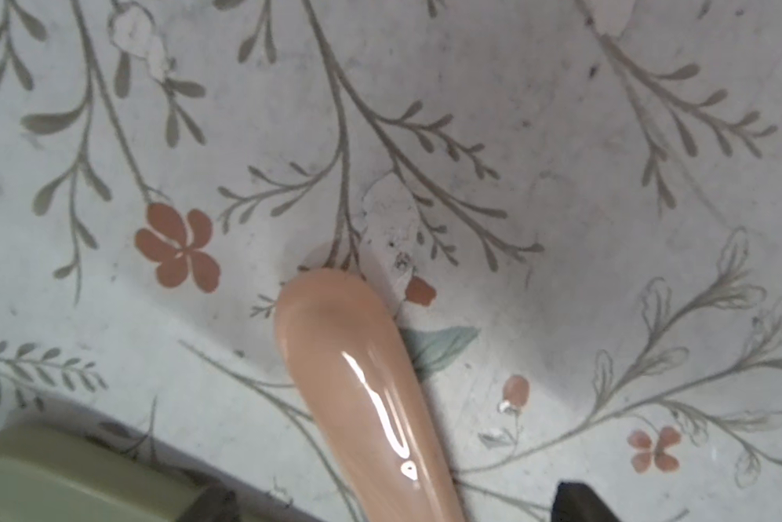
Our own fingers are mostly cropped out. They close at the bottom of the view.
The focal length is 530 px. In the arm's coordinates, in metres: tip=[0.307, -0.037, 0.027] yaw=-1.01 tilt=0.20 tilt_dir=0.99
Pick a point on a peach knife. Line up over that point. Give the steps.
Peach knife: pixel (343, 348)
Where the gripper would land: (414, 463)
Error right in the picture ≈ -0.013 m
Error up in the picture ≈ 0.026 m
Picture right, in the arm's axes = (cos(yaw), sin(yaw)) = (cos(-1.01), sin(-1.01)) = (0.532, -0.847)
Picture up, in the arm's axes = (-sin(yaw), cos(yaw)) = (0.847, 0.532)
Move = error right × picture right + error up × picture up = -0.013 × (0.532, -0.847) + 0.026 × (0.847, 0.532) = (0.015, 0.025) m
New position = tip + move = (0.307, -0.037) + (0.015, 0.025) = (0.322, -0.012) m
Length of the move = √(0.015² + 0.025²) = 0.029 m
Lined up before moving (within 0.02 m)? 0.029 ≥ 0.02, so no
